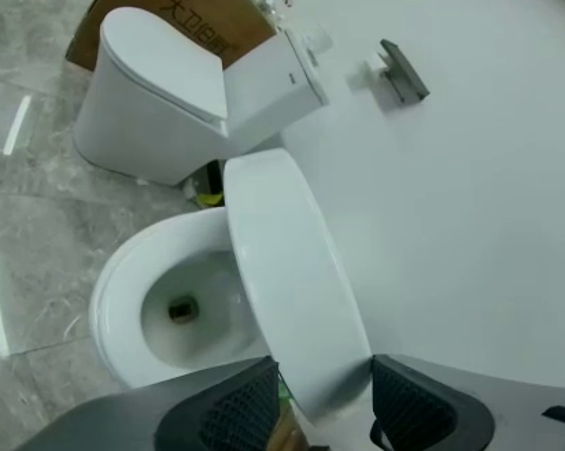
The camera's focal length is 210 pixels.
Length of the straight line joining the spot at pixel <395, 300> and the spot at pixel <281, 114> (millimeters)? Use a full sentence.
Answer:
A straight line from the spot at pixel <395, 300> to the spot at pixel <281, 114> would be 715 mm long.
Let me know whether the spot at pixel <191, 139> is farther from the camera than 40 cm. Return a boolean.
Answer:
True
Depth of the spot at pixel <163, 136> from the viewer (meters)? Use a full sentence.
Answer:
From the lens, the spot at pixel <163, 136> is about 0.592 m away.
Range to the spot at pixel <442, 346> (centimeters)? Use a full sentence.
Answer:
Measured from the camera, the spot at pixel <442, 346> is 49.0 cm away.
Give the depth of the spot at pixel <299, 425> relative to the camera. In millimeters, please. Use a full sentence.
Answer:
The spot at pixel <299, 425> has a depth from the camera of 698 mm.
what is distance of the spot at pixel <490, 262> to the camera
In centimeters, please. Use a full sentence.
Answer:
Along the camera's viewing axis, the spot at pixel <490, 262> is 45.2 cm out.
